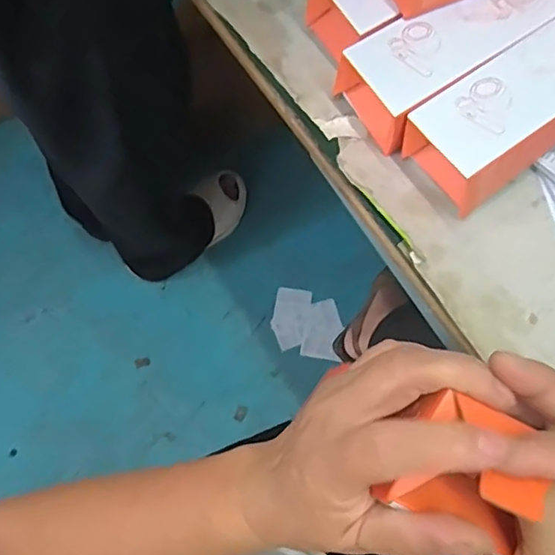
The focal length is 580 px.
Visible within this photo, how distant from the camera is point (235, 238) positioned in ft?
4.04

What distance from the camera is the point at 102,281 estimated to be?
4.106 ft

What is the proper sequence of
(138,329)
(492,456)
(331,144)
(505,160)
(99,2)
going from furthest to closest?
(138,329), (99,2), (331,144), (505,160), (492,456)

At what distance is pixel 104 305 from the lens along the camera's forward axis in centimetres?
123.3

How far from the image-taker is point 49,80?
0.55 meters

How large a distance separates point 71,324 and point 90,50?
79.3 cm

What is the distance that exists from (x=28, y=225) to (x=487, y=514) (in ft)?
4.16

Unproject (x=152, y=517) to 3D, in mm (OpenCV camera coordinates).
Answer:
(-63, 121, 290)

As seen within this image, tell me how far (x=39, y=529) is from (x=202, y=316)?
909 millimetres

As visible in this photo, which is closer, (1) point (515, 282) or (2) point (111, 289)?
(1) point (515, 282)

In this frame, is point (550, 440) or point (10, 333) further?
point (10, 333)

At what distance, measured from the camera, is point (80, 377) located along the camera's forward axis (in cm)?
118.5

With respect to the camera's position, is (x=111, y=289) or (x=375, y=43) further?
(x=111, y=289)

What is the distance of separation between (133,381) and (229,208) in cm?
40.7

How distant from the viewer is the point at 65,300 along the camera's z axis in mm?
1249

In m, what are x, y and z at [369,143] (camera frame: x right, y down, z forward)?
(0.069, -0.100, 0.440)

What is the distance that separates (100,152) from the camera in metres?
0.67

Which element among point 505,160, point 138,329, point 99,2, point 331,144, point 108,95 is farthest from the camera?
point 138,329

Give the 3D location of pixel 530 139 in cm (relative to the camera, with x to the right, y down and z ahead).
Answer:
(15.9, -8.6, 36.6)

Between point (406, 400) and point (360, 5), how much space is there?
0.31 metres

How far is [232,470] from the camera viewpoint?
0.955 ft

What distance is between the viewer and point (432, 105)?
1.264 ft

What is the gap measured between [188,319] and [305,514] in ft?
3.24
